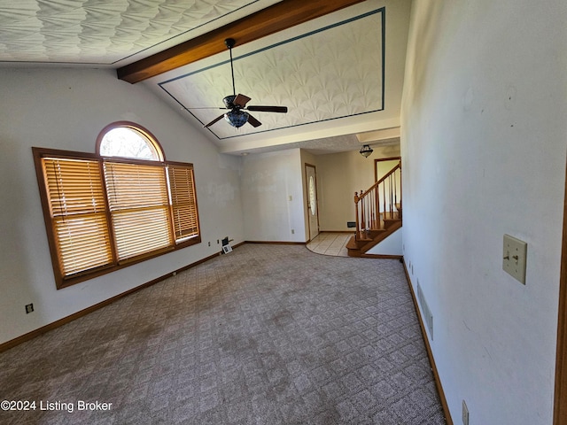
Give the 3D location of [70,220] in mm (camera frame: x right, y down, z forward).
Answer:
(-2764, 109, 3012)

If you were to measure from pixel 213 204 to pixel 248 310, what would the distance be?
3.26 metres

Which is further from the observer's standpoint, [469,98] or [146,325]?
[146,325]

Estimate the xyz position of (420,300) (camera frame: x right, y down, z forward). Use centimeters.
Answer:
(140, 90, 237)

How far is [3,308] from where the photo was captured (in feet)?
8.04

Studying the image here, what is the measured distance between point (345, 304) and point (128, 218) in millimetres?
3521

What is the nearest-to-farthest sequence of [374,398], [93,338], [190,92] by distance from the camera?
[374,398] < [93,338] < [190,92]

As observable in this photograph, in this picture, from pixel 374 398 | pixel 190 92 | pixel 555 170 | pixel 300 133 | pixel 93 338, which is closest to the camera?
pixel 555 170

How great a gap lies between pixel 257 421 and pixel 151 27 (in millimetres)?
3623

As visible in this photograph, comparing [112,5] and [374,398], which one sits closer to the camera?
[374,398]

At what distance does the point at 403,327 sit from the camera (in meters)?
2.35

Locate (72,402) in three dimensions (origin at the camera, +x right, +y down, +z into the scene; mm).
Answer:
(-1600, 1439, 1758)

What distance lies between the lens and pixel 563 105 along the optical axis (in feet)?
1.61

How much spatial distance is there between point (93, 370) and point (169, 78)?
4.06 m

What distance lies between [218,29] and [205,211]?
3.50 meters

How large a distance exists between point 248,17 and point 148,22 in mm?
1046

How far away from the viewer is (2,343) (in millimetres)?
2428

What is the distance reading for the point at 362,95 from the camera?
150 inches

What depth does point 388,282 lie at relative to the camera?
3455 millimetres

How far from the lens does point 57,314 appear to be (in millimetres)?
2848

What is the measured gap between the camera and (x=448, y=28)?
1.19m

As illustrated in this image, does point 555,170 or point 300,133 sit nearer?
point 555,170

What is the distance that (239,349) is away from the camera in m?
2.21
